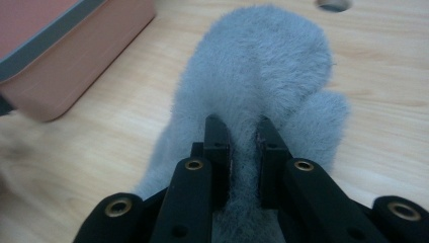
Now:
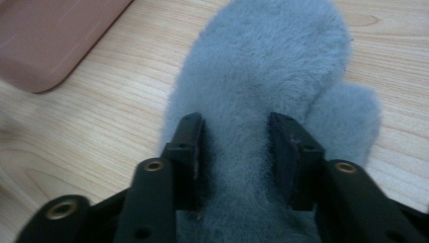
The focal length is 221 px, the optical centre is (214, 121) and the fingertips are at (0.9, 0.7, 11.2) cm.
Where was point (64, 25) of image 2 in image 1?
[70, 73]
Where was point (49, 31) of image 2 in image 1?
[59, 79]
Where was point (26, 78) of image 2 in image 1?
[38, 111]
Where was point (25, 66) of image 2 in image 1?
[39, 103]
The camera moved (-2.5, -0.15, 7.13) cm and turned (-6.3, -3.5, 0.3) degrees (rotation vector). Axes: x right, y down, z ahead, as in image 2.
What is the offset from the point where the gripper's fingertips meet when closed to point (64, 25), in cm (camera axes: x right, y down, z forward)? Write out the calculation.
In image 1: (70, 73)
Lens distortion: small
Corrected for the turn = (70, 73) rotated by (6.3, 3.5, -0.3) degrees = (84, 50)
Parallax in y = 50 - 25 = 25 px
Pixels from centre = 50 - 121 = -71 px
Depth = (focal length * move down - pixels from centre * move ahead) / parallax = (221 * (-0.15) - (-71) * 7.13) / 25 = (-33.15 - (-506.23)) / 25 = 473.08 / 25 = 18.9 cm
Right of the camera ≈ -13.0 cm
Down from the camera ≈ -8.3 cm
From the fingertips = (right, down, depth) - fingertips = (-13.0, -8.3, 18.9) - (0.9, 0.7, 11.2) = (-13.9, -9.0, 7.7) cm
Between the fingers? no
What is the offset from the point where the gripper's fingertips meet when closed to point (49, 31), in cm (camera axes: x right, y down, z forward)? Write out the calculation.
In image 1: (59, 79)
Lens distortion: small
Corrected for the turn = (59, 79) rotated by (6.3, 3.5, -0.3) degrees = (74, 56)
Parallax in x = 74 - 49 = 25 px
Pixels from centre = 74 - 214 = -140 px
Depth = (focal length * move right - pixels from centre * move ahead) / parallax = (221 * (-2.5) - (-140) * 7.13) / 25 = (-552.5 - (-998.2)) / 25 = 445.7 / 25 = 17.8 cm
Right of the camera ≈ -13.5 cm
Down from the camera ≈ -7.3 cm
From the fingertips = (right, down, depth) - fingertips = (-13.5, -7.3, 17.8) - (0.9, 0.7, 11.2) = (-14.4, -8.0, 6.6) cm
Between the fingers? no
